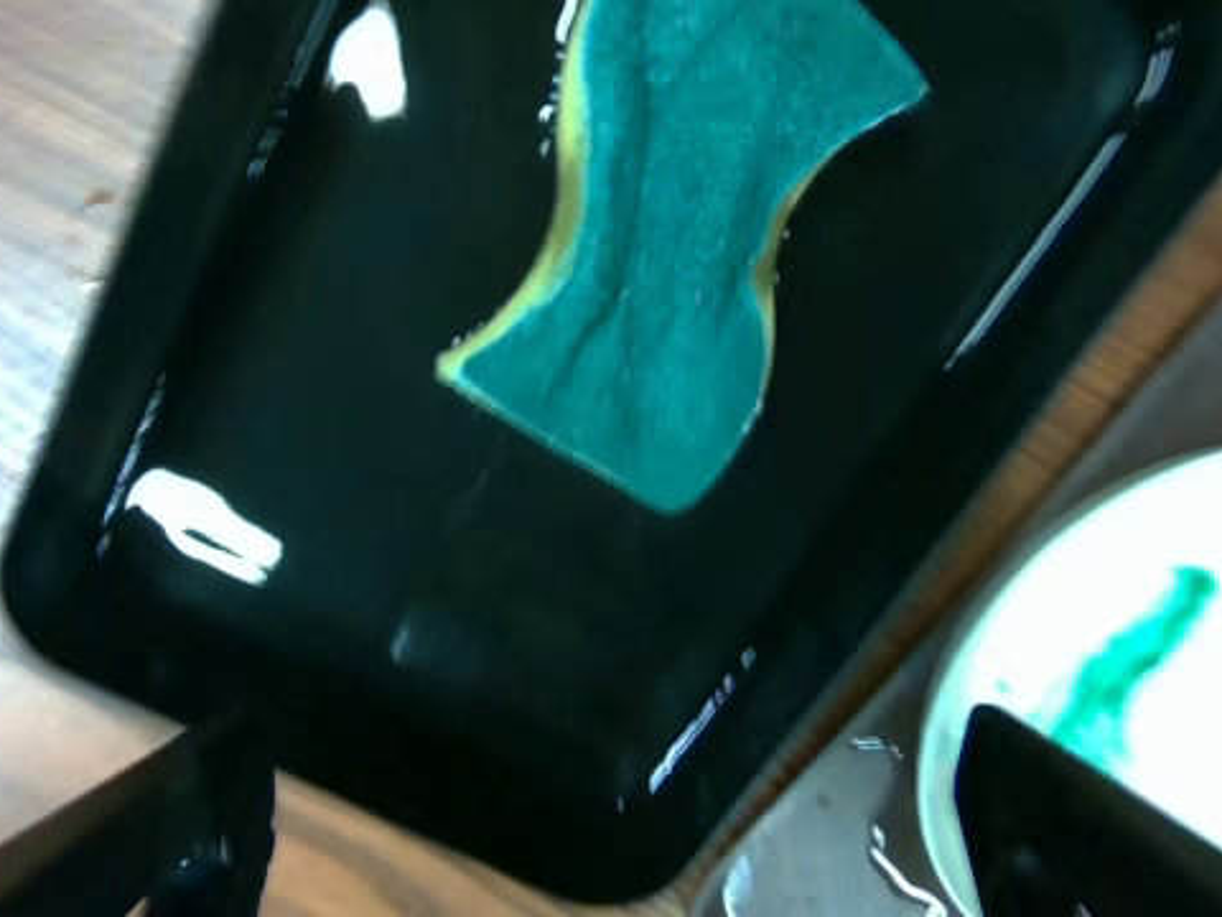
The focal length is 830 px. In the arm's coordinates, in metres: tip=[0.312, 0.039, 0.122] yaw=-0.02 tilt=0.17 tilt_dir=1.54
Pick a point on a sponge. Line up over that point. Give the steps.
Sponge: at (724, 90)
Going straight down, the gripper lands at: (611, 481)
Gap right in the image ≈ 0.021 m
Gap up in the image ≈ 0.084 m
Image right, in the arm's axes = (cos(yaw), sin(yaw)) = (cos(-0.02), sin(-0.02)) = (1.000, -0.020)
Image up, in the arm's axes = (-sin(yaw), cos(yaw)) = (0.020, 1.000)
Move = gap right × image right + gap up × image up = 0.021 × (1.000, -0.020) + 0.084 × (0.020, 1.000) = (0.023, 0.084) m
Target = tip + move = (0.312, 0.039) + (0.023, 0.084) = (0.335, 0.123) m
Length of the move = √(0.023² + 0.084²) = 0.087 m
Lined up before the move (within 0.02 m)? 0.087 ≥ 0.02, so no
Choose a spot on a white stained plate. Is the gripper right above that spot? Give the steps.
White stained plate: at (1220, 594)
Going straight down, the gripper lands at: (611, 481)
Gap right in the image ≈ 0.175 m
Gap up in the image ≈ -0.042 m
Image right, in the arm's axes = (cos(yaw), sin(yaw)) = (cos(-0.02), sin(-0.02)) = (1.000, -0.020)
Image up, in the arm's axes = (-sin(yaw), cos(yaw)) = (0.020, 1.000)
Move = gap right × image right + gap up × image up = 0.175 × (1.000, -0.020) + (-0.042) × (0.020, 1.000) = (0.174, -0.045) m
Target = tip + move = (0.312, 0.039) + (0.174, -0.045) = (0.486, -0.006) m
Length of the move = √(0.174² + (-0.045)²) = 0.180 m
Lined up (within 0.02 m)? 0.180 ≥ 0.02, so no
